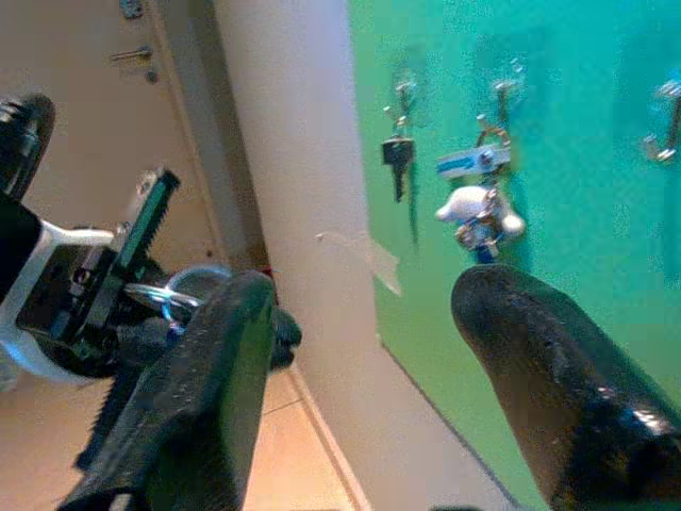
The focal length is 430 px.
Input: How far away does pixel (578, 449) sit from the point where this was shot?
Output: Approximately 2.4 inches.
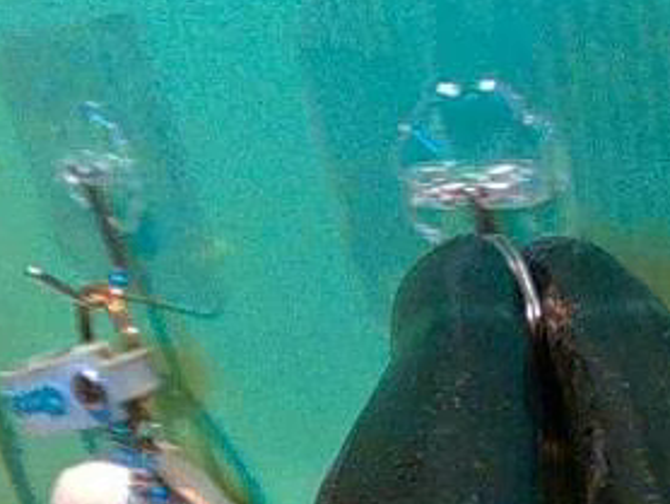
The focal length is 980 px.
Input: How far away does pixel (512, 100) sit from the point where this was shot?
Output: Approximately 4.5 inches.
